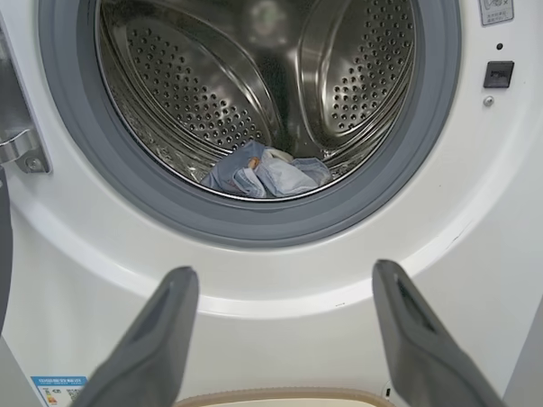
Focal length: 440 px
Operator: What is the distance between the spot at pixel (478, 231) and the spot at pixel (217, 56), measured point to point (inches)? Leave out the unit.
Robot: 17.8
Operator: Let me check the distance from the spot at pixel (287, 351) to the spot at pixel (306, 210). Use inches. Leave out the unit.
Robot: 6.5
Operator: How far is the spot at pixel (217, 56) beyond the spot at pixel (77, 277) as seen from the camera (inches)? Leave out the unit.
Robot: 9.3
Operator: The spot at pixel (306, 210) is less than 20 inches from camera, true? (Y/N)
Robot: Y
